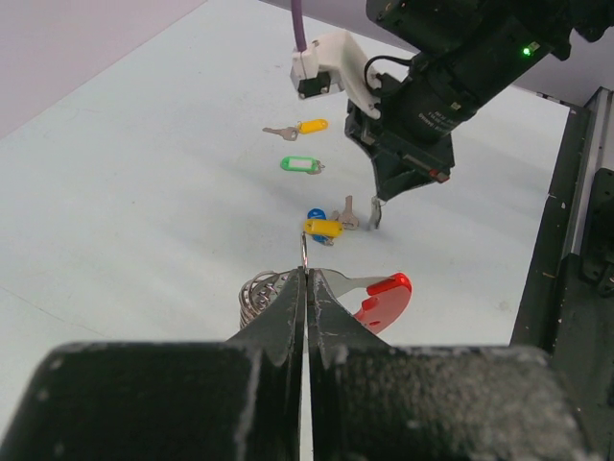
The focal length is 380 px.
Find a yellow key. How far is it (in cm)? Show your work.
Location: (324, 228)
Edge pixels: (304, 225), (343, 230)
Size in pixels = √((343 − 304)² + (230 − 225)²) = 39 px
True size ≈ 4.8 cm
Depth = focal length × true size / size in pixels = 380 × 4.8 / 39 = 46.8 cm
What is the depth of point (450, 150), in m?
0.323
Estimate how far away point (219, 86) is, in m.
0.596
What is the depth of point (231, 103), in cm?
57.6
